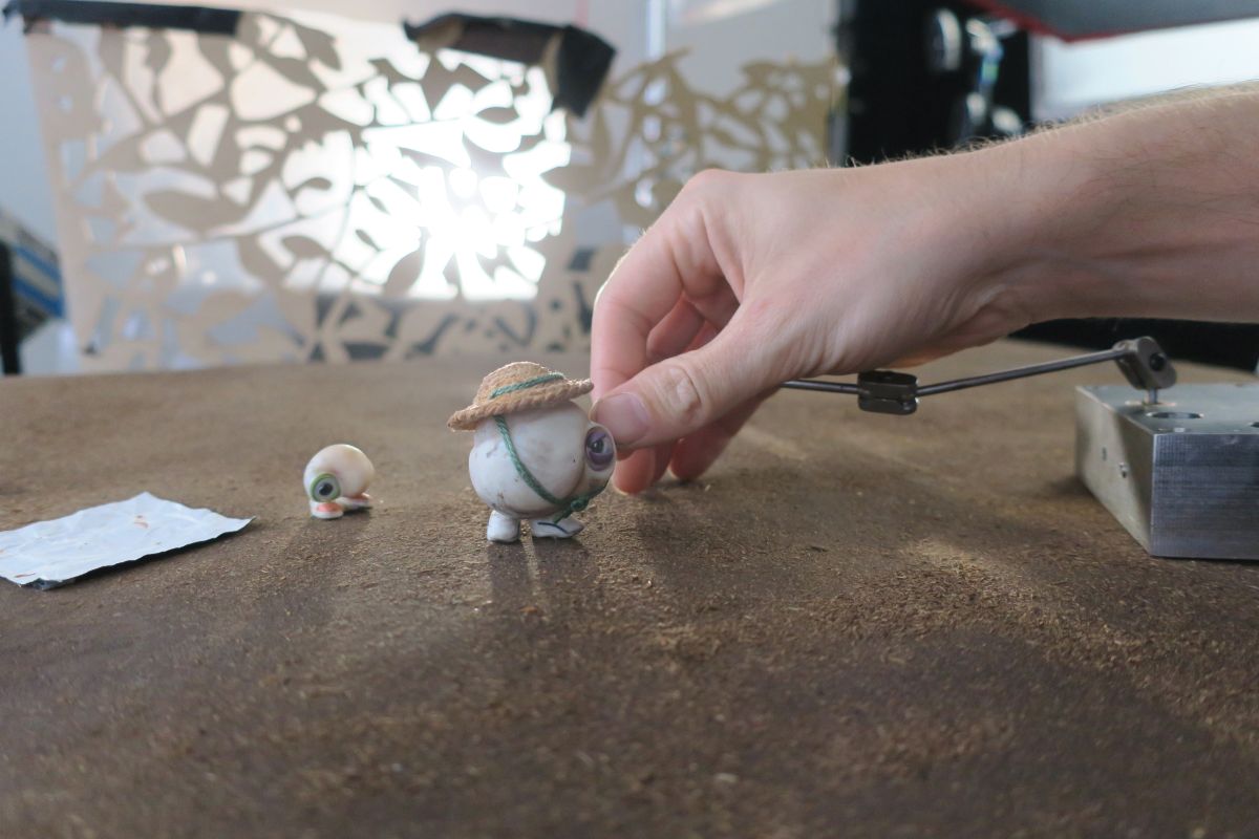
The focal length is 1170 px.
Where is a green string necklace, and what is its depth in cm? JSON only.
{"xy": [536, 486], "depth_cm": 27.2}
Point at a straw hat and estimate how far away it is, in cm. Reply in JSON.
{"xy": [517, 392], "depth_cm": 26.8}
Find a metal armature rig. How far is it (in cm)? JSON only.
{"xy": [907, 386], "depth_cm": 31.2}
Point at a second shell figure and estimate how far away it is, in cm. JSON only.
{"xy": [534, 450], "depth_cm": 27.0}
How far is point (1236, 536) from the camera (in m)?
0.29
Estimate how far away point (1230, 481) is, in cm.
28.2
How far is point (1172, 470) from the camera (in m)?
0.29
